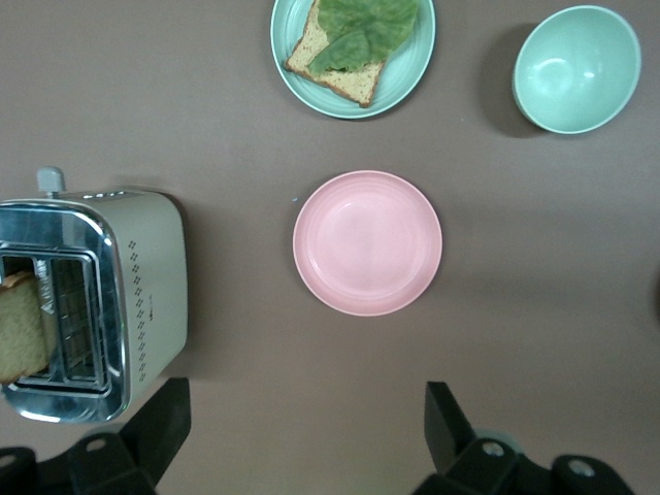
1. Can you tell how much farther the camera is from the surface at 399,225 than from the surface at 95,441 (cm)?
approximately 44.4 cm
